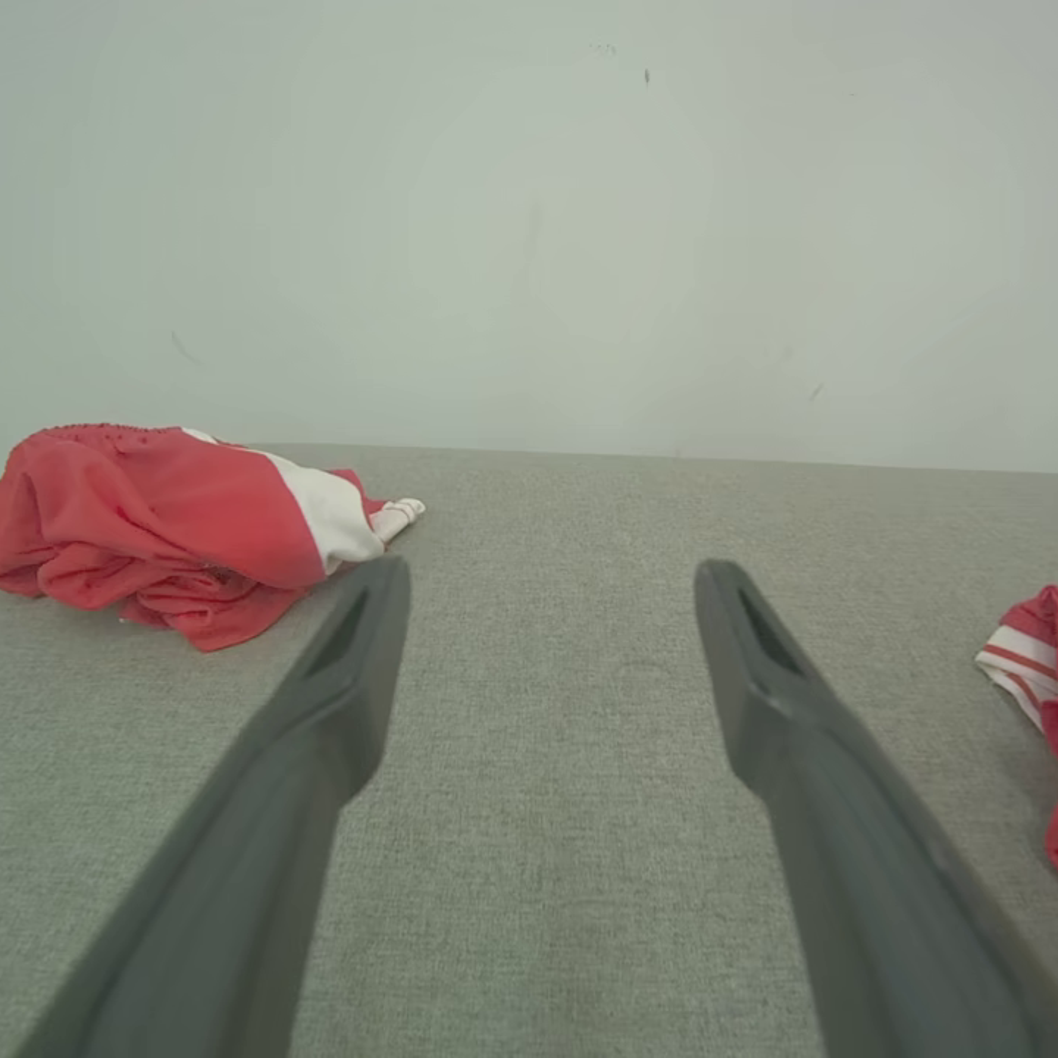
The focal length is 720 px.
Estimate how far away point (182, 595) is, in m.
0.304
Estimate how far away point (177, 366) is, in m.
0.669
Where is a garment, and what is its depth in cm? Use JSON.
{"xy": [168, 523], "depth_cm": 29.0}
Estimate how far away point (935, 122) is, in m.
0.553
